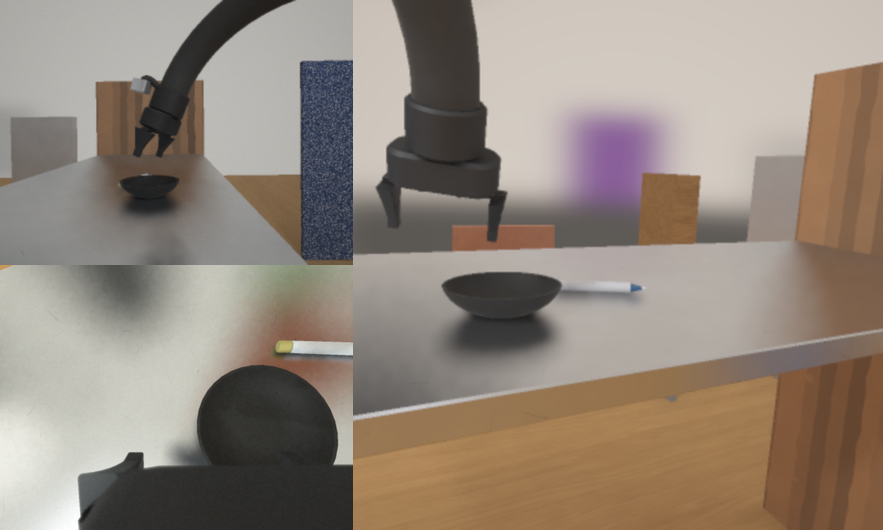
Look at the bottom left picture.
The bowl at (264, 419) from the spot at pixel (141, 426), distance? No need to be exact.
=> ~141 mm
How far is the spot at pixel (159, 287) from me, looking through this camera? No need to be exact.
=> ~259 mm
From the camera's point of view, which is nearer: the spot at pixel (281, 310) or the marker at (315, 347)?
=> The marker at (315, 347)
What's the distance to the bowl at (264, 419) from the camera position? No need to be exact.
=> ~194 mm
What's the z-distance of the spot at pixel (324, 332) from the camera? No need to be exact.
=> ~217 mm
